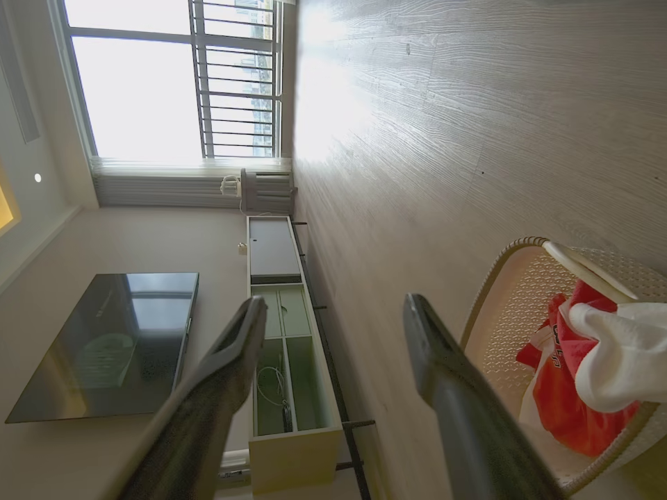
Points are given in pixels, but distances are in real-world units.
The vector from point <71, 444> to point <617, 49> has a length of 229 cm.
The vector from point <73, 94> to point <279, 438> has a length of 364 cm.
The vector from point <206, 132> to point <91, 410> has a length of 284 cm.
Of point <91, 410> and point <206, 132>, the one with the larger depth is point <206, 132>.
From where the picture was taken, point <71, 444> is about 157 cm away.
